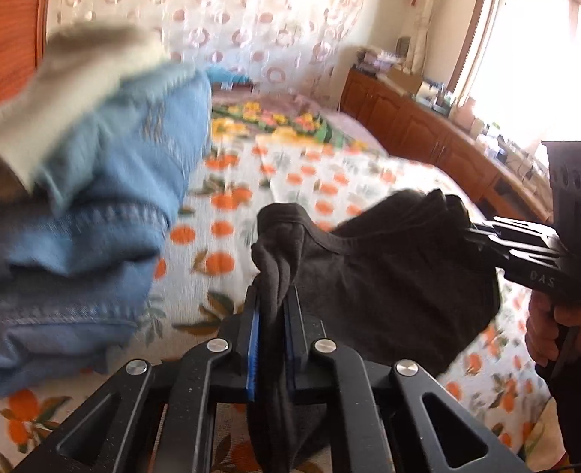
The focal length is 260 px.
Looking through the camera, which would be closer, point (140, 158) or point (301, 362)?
point (301, 362)

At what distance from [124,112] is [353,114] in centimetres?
220.4

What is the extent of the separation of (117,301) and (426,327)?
0.618ft

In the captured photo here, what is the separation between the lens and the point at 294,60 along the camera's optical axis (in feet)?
5.659

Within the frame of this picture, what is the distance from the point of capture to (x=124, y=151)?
11.8 cm

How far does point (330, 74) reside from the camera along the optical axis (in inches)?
74.73

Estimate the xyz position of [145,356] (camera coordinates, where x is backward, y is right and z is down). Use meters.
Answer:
(-0.134, -0.088, 0.075)

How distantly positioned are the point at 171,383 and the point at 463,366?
0.805 ft

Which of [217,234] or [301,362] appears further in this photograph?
[217,234]

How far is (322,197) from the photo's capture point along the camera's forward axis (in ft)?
0.976

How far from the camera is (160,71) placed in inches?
6.40

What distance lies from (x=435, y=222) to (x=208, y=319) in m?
0.181

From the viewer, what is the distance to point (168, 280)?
17.7 centimetres

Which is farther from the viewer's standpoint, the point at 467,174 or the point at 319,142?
the point at 467,174

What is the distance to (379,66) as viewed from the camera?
1.715 metres

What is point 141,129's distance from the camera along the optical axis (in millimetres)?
133

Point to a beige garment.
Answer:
(42, 96)

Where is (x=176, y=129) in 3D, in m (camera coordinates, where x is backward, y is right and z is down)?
(-0.165, -0.080, -0.076)
